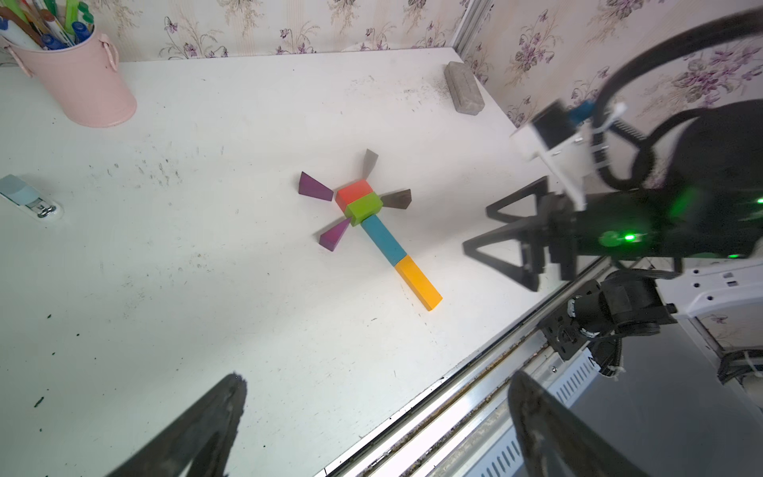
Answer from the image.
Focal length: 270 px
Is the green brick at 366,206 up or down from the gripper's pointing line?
down
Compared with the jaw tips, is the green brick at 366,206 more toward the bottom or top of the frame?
top
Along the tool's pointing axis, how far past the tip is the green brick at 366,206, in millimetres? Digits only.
373
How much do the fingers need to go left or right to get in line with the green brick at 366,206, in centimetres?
1.7 to the left
